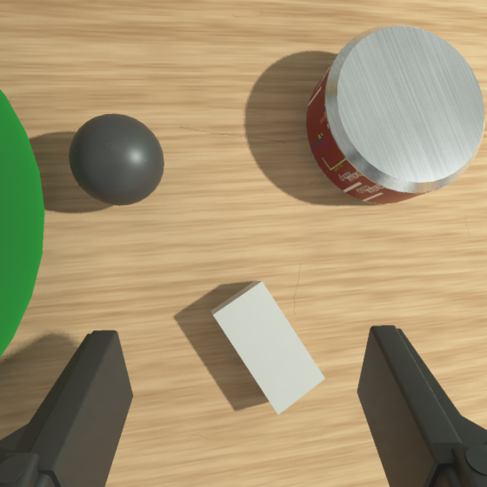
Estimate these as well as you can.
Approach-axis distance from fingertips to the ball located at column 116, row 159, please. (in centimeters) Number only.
6.6
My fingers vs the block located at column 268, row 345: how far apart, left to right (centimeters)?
1.2 to the right
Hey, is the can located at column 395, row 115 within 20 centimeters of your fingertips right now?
yes
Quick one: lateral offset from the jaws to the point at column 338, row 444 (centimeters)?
4.9 to the right
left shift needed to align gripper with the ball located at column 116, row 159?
yes
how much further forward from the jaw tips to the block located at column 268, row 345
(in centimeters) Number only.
5.0
